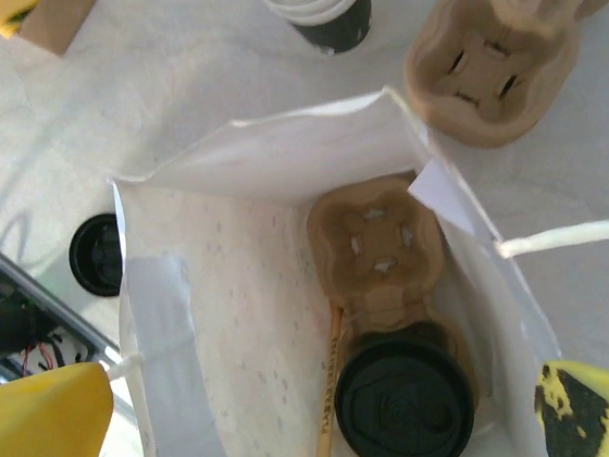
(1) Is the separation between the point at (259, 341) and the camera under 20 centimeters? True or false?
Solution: false
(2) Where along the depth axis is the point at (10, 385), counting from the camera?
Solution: 8.1 centimeters
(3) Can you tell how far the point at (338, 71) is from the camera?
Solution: 40.8 centimeters
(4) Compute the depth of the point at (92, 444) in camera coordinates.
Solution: 8.9 centimeters
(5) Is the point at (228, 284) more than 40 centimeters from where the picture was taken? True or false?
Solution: false
